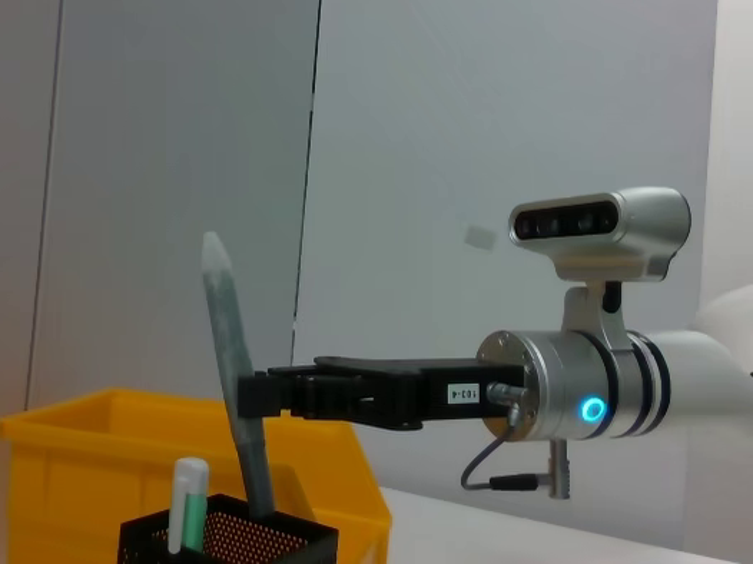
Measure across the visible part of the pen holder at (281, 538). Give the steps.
Physical size ≈ 9.8 cm
Edge pixels: (120, 528), (334, 528)
Apparent size = 334 − 120 = 214 px
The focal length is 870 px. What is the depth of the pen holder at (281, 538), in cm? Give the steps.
Distance = focal length × physical size / apparent size = 870 × 9.8 / 214 = 39.8 cm
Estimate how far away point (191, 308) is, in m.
0.794
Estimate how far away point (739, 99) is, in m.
1.767
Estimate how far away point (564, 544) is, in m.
0.770
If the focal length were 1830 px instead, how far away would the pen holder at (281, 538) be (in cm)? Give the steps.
Distance = focal length × physical size / apparent size = 1830 × 9.8 / 214 = 83.8 cm
